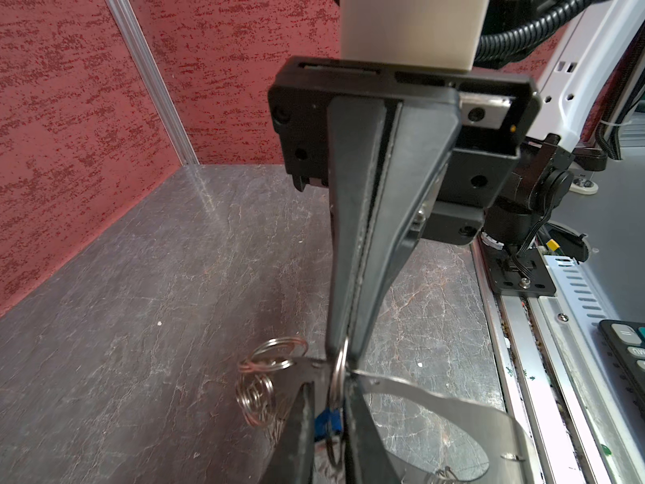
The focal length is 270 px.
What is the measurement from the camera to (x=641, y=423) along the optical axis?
0.229 m

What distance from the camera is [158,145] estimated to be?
74.0cm

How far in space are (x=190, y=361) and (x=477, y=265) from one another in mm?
397

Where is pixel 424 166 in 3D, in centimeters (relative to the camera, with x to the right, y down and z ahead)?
(3.1, -2.2, 8.3)

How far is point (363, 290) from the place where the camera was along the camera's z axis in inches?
3.05

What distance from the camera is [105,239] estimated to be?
1.840 ft

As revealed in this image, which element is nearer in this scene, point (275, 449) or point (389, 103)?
point (275, 449)

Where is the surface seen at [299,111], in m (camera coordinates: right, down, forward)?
(-0.009, -0.047, 0.106)

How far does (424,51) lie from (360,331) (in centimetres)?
9.6

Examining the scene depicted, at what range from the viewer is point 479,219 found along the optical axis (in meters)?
0.121

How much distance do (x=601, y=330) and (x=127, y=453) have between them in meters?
0.497

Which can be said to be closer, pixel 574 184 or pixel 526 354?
pixel 526 354

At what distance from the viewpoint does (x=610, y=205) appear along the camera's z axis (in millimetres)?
427

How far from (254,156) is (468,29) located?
0.753 meters

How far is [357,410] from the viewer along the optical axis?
7.8cm

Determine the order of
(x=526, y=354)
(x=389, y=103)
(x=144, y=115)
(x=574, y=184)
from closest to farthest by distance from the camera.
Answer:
(x=389, y=103) → (x=526, y=354) → (x=574, y=184) → (x=144, y=115)

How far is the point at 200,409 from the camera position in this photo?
29.5 cm
